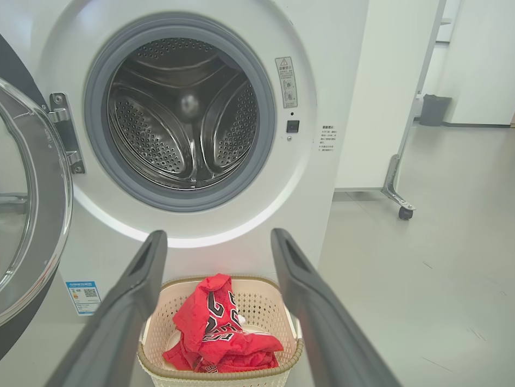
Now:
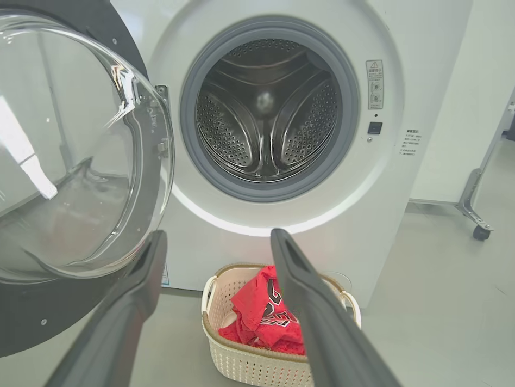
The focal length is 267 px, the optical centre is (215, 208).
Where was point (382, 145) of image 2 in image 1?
[302, 142]
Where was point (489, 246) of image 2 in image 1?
[414, 225]
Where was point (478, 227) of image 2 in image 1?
[402, 208]
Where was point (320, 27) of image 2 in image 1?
[225, 24]
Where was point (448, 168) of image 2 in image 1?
[371, 156]
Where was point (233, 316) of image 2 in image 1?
[178, 335]
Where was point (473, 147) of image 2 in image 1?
[390, 135]
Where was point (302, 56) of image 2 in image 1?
[218, 56]
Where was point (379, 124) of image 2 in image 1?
[296, 123]
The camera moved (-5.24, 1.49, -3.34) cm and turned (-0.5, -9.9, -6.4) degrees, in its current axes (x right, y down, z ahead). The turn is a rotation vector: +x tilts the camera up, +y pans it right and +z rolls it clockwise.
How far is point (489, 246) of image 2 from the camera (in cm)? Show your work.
Match in image 1: (414, 225)
Lens distortion: too large to triangulate
Depth by eye ≈ 91.5 cm
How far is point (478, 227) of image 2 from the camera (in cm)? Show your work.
Match in image 1: (402, 208)
Lens distortion: too large to triangulate
Depth by eye ≈ 94.7 cm
